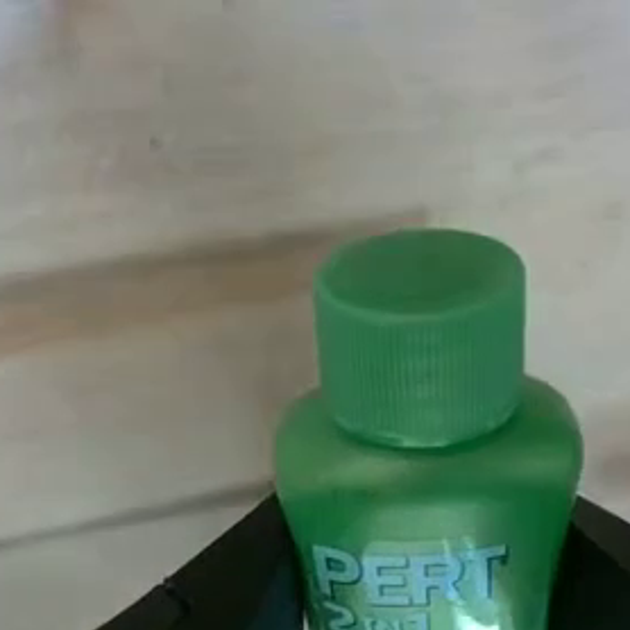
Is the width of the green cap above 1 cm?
Yes.
